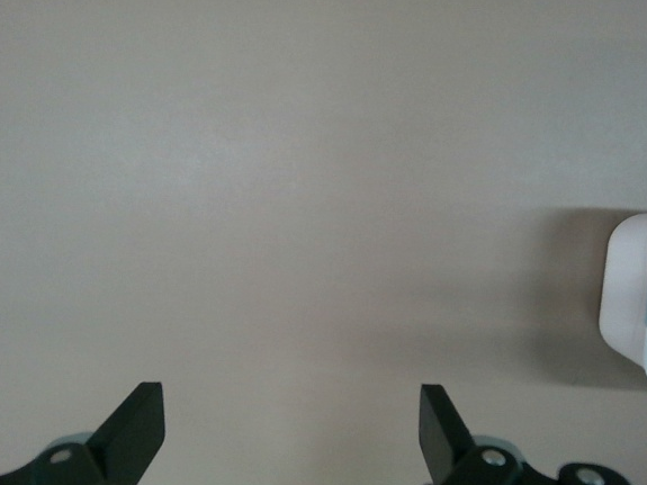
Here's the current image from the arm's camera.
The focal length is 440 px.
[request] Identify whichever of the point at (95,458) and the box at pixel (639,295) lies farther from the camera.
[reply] the box at pixel (639,295)
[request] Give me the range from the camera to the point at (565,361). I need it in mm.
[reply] 633 mm
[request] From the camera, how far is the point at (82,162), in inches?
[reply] 24.6 in
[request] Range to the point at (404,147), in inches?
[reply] 24.2 in
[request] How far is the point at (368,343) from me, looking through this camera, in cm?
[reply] 63.6 cm
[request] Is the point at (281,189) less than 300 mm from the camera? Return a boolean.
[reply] false
